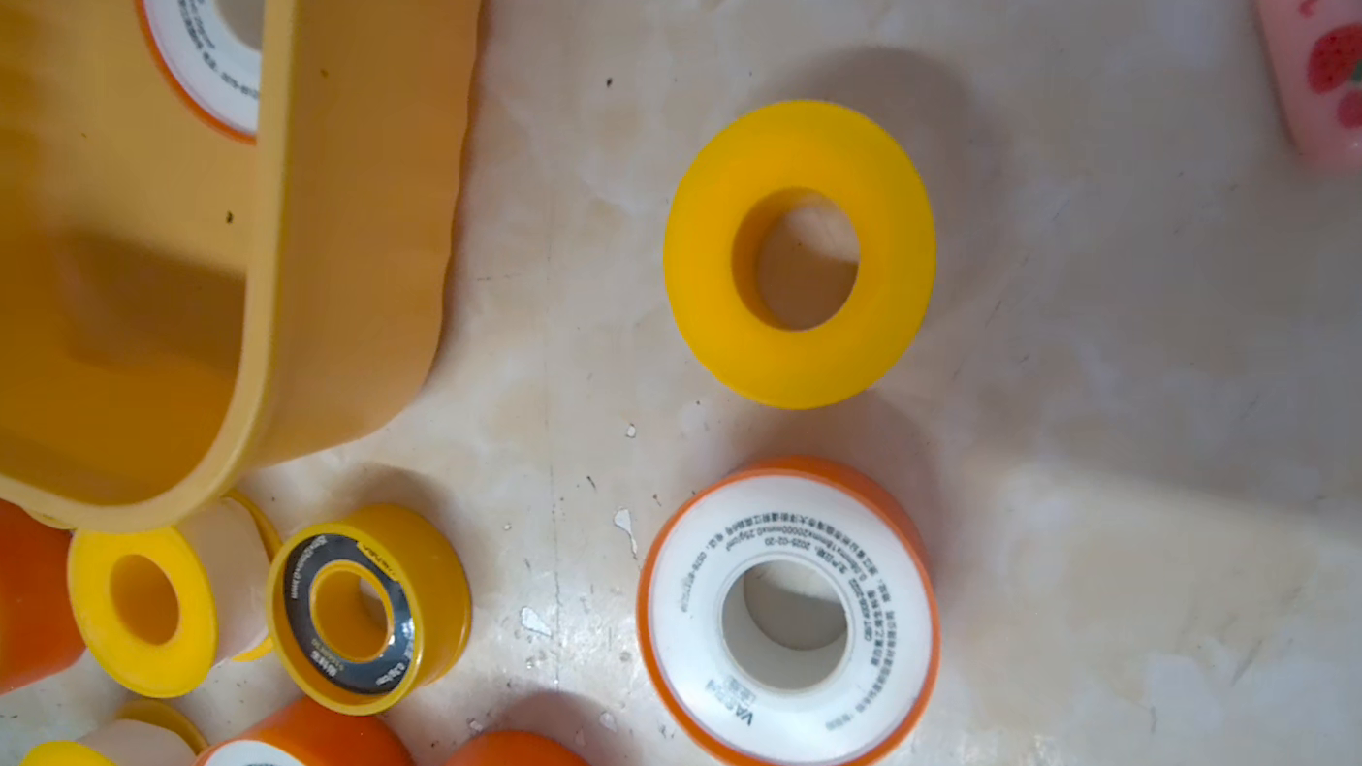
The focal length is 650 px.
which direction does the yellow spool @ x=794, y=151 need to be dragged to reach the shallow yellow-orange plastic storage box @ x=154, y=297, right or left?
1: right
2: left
2
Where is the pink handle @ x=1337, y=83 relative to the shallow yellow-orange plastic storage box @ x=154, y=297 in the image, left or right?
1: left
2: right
2
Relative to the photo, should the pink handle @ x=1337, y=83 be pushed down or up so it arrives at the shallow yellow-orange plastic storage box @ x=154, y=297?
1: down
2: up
1
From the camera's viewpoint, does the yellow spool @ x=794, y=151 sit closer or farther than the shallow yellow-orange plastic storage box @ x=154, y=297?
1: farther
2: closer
2
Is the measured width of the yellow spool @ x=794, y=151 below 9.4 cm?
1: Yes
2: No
1
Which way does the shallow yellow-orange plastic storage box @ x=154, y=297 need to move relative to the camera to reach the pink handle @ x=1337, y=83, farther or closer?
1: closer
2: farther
1
